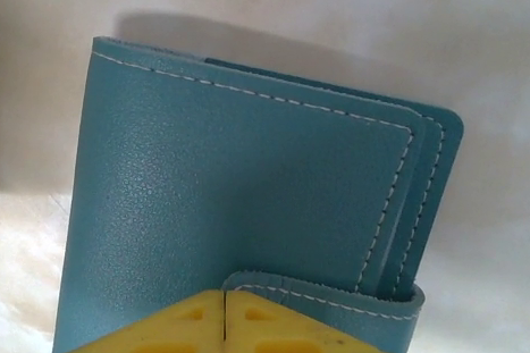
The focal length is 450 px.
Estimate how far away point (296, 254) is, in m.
0.09
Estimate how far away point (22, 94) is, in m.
0.11
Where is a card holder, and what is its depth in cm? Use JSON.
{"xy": [221, 174], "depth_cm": 9.1}
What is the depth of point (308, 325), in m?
0.07
